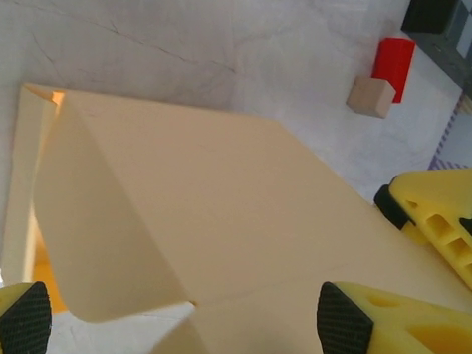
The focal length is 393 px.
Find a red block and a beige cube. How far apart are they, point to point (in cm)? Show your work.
Red block: pixel (392, 67), depth ≈ 38.9 cm
Beige cube: pixel (370, 96), depth ≈ 37.2 cm
Gap in the image plane ≈ 4.5 cm
Depth gap = 38.9 − 37.2 = 1.7 cm
Distance = √(gap in the image plane² + depth gap²) = √(4.5² + 1.7²) = 4.8 cm
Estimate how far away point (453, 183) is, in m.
0.177
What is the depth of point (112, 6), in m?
0.205
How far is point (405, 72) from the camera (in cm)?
39.6
